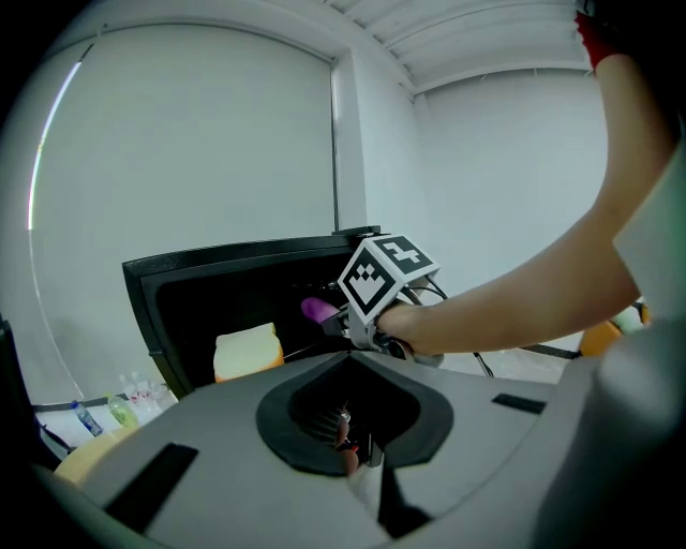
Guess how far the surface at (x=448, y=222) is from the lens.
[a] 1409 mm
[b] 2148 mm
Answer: a
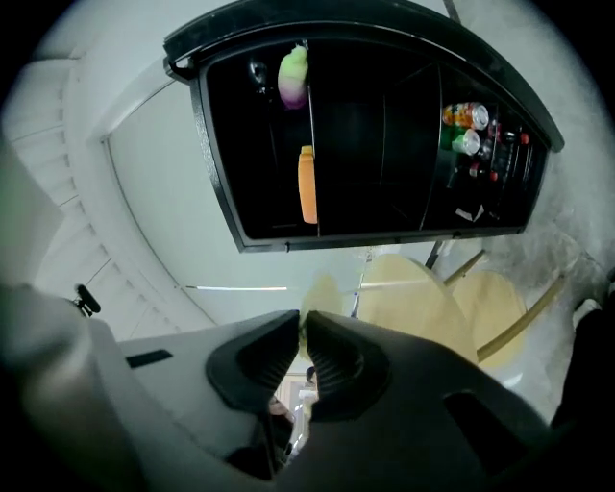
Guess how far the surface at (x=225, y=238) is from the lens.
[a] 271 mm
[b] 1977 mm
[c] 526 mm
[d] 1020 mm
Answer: d
